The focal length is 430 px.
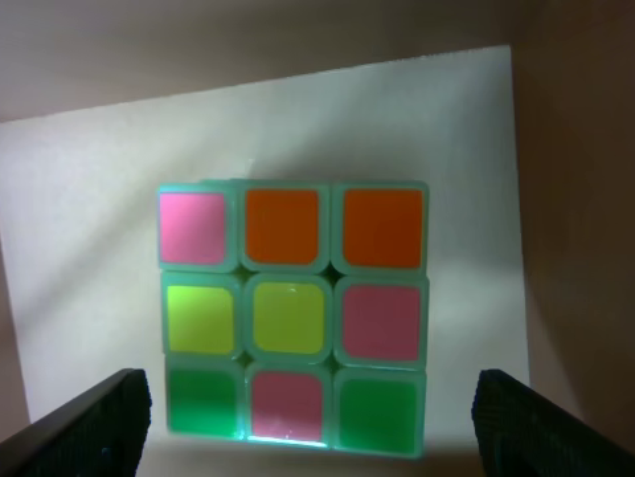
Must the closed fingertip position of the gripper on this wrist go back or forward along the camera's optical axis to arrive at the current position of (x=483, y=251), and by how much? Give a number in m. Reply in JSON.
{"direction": "forward", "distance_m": 0.043}

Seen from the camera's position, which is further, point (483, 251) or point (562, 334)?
point (483, 251)

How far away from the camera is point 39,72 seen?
0.373 ft

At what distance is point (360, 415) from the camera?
0.289 feet

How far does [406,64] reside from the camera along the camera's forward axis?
0.443 feet

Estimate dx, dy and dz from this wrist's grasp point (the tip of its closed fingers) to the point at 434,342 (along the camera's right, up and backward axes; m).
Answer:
(0.042, 0.000, -0.048)

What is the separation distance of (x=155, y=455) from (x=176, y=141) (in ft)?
0.388

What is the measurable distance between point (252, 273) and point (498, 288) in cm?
8.6

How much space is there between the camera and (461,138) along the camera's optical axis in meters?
0.135

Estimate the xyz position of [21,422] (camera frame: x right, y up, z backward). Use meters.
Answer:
(-0.116, -0.072, -0.164)

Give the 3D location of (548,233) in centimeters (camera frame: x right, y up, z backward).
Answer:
(6.1, 0.1, -11.4)

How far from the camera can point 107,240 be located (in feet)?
0.509

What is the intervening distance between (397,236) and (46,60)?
0.100 m

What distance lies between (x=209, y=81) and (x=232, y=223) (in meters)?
0.069

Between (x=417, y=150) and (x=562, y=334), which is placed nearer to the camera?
(x=562, y=334)

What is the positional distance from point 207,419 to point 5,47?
98mm

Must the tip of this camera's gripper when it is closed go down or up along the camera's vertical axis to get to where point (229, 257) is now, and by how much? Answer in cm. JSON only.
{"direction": "up", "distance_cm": 3.0}

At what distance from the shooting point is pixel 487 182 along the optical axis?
135 mm

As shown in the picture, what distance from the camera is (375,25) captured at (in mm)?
107

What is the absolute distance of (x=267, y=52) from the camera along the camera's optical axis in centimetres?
11.7

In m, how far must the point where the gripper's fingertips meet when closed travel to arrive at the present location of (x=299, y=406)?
0.005

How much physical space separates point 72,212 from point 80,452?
11.2 cm

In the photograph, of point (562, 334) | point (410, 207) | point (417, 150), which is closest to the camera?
point (410, 207)

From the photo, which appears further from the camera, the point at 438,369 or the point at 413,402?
the point at 438,369

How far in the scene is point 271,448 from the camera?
0.508 ft

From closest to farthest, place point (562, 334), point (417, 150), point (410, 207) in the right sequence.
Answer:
point (410, 207), point (562, 334), point (417, 150)

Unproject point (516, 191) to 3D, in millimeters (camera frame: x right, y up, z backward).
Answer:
(62, 15, -134)
